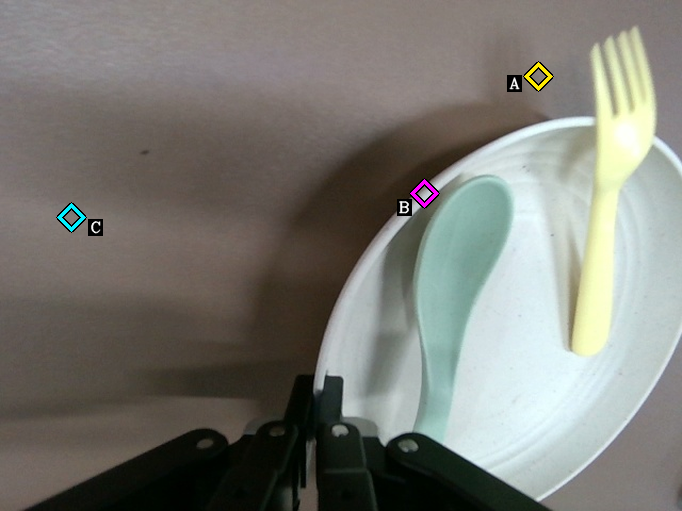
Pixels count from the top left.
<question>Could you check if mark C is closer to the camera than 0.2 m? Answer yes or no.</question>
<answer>Yes</answer>
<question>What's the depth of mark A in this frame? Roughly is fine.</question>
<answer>~0.17 m</answer>
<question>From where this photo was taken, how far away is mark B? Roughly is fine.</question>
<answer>~0.15 m</answer>
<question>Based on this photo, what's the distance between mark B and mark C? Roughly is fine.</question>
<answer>~0.11 m</answer>
